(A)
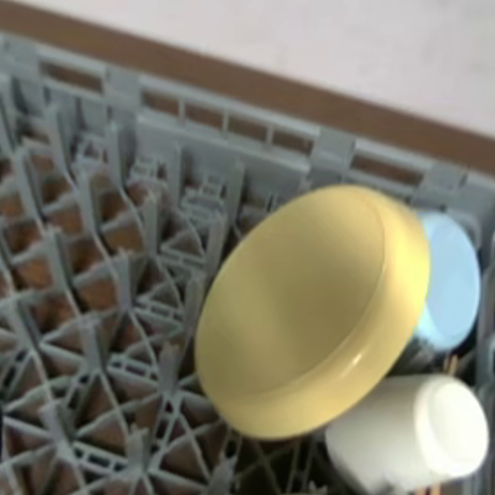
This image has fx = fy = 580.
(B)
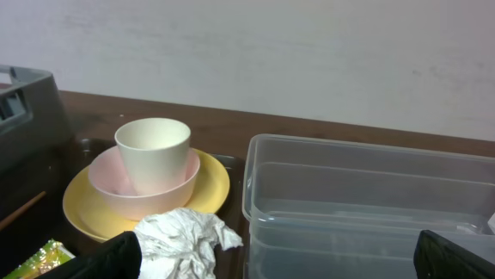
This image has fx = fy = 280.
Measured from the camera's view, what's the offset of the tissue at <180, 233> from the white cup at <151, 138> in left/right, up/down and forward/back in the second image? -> Right by 56 mm, down by 90 mm and back by 67 mm
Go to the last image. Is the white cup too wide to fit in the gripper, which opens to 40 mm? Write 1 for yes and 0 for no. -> 1
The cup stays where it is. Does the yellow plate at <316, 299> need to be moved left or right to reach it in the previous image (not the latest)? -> Right
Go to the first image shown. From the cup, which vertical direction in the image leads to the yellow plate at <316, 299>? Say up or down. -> Up
